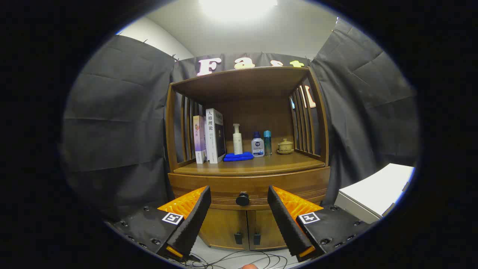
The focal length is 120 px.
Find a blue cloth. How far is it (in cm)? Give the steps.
Position in the image: (246, 156)
Edges: (224, 158), (252, 155)
Apparent span = √((252 - 224)² + (158 - 155)²) = 28 px
True span ≈ 12.8 cm
Depth = focal length · true span / apparent span = 120 · 12.8 / 28 = 54.9 cm
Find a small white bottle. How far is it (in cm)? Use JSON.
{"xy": [258, 142], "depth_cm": 57.6}
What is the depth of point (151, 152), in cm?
74.7
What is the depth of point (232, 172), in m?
0.365
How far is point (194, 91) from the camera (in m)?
0.494
